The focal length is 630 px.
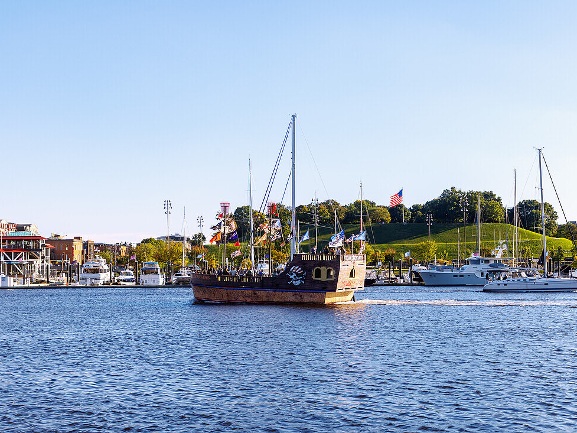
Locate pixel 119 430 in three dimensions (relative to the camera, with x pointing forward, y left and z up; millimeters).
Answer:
(22612, 6035, -7622)

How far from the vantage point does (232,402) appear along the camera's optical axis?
87.0 feet

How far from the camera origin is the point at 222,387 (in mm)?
29436

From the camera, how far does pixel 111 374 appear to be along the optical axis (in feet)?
107

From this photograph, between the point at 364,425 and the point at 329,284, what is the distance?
44192 mm

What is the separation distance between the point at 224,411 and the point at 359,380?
8090 millimetres

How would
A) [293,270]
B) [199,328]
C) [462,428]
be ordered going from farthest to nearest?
[293,270] > [199,328] > [462,428]

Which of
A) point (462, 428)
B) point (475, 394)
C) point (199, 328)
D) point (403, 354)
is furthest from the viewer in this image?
point (199, 328)

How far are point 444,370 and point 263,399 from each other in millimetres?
10614

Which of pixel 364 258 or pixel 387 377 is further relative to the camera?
pixel 364 258

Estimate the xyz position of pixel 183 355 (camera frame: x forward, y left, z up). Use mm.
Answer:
(38405, 6371, -8463)

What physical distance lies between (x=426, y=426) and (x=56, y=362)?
75.2ft

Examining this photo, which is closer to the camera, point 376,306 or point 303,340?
point 303,340

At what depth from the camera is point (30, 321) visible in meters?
61.3

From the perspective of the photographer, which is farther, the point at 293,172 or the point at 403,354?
the point at 293,172

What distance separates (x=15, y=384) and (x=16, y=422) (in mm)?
7230

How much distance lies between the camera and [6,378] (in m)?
31.9

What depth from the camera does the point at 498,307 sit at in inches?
2713

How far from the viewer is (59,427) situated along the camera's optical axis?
2293 centimetres

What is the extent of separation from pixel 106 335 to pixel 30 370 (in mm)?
15269

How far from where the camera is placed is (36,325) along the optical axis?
2281 inches

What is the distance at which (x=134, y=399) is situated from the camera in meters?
27.2

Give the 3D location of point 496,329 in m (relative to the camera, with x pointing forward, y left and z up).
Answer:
(49.17, -16.33, -8.92)
